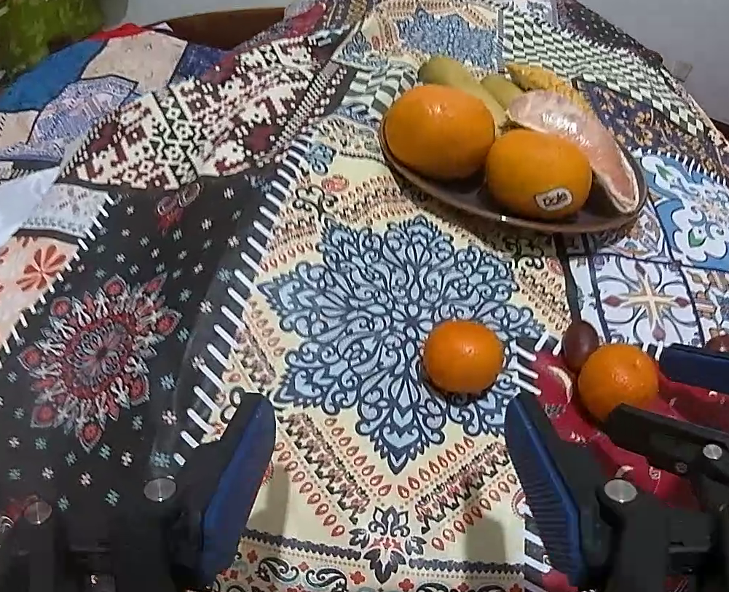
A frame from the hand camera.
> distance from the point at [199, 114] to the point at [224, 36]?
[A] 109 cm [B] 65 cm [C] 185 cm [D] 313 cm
B
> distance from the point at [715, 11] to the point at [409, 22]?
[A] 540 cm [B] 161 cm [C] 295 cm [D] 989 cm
B
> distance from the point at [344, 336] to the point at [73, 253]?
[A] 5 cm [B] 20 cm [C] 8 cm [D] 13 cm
B
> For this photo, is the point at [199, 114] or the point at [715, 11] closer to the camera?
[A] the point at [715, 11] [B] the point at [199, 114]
B
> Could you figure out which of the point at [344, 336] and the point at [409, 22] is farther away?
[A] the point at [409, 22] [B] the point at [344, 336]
A
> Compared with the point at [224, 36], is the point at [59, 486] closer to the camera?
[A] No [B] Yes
B
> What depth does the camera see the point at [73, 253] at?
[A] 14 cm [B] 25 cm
B
